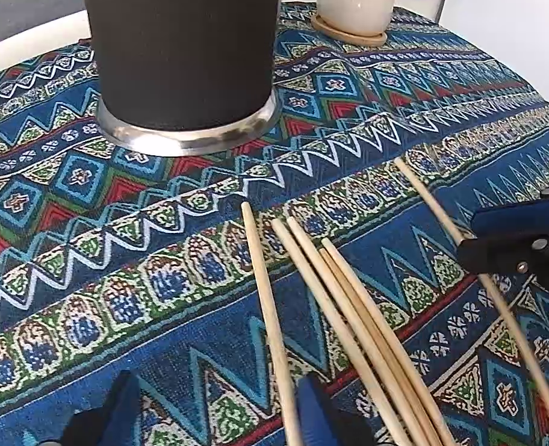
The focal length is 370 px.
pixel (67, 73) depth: 25.1 centimeters
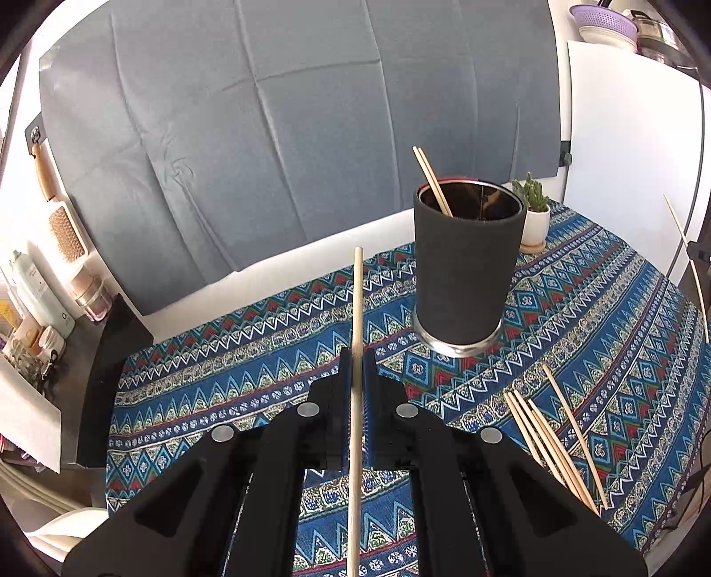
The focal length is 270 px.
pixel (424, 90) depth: 38.8 centimeters
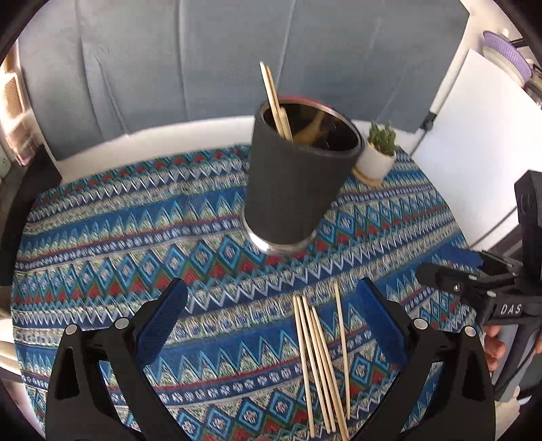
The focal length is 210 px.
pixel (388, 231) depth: 32.9 centimeters
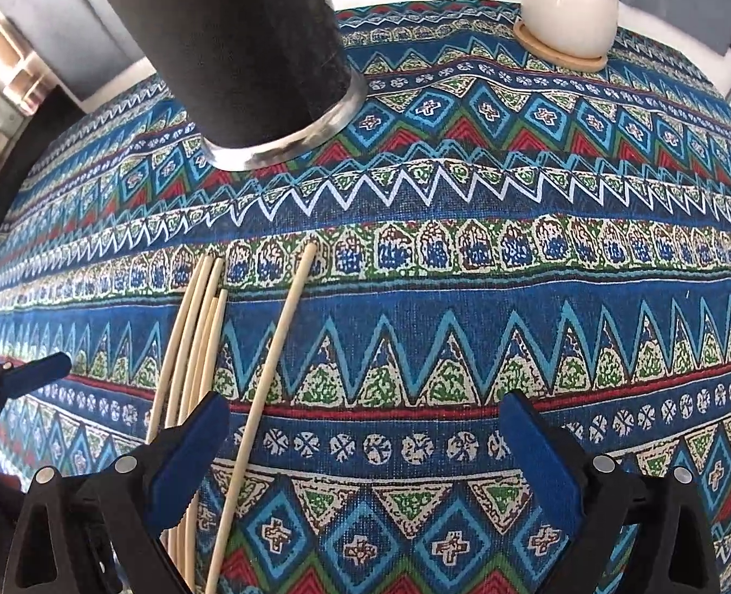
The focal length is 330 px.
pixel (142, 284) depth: 16.3 centimeters
